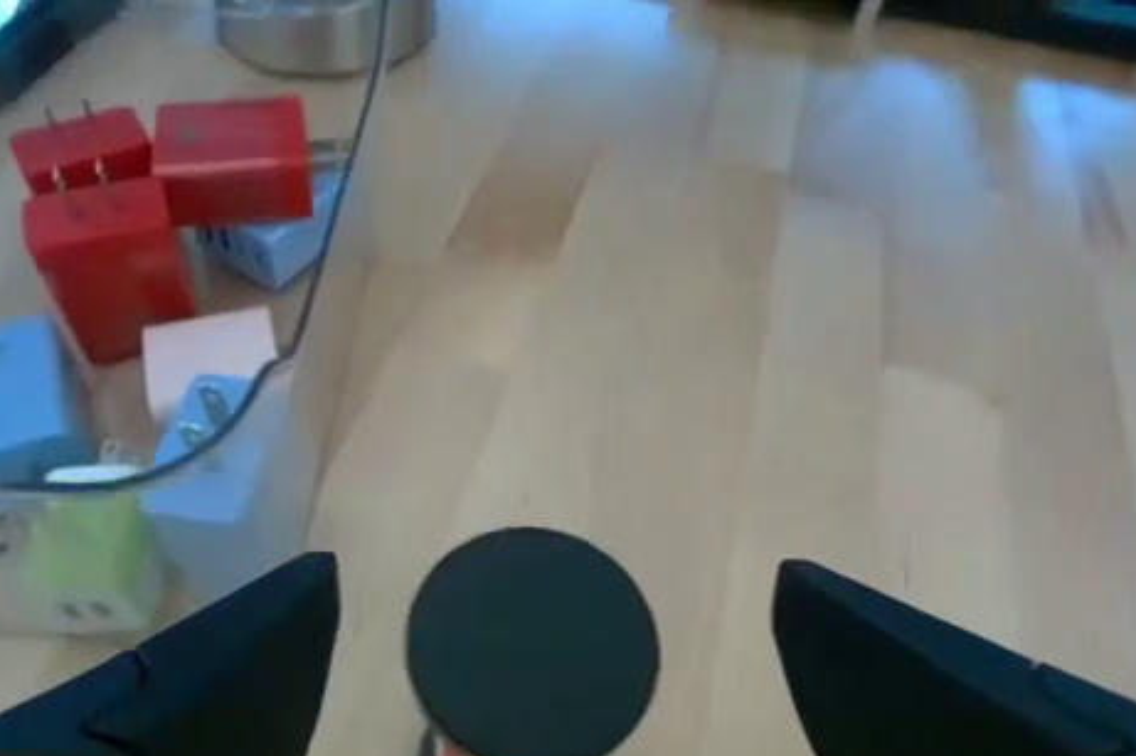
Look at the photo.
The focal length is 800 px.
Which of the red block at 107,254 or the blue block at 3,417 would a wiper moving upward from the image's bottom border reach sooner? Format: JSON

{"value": "the blue block"}

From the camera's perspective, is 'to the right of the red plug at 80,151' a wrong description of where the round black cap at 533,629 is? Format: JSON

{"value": "no"}

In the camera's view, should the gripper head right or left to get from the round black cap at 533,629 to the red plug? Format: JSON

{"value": "left"}

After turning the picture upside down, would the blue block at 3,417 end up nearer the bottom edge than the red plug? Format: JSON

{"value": "no"}

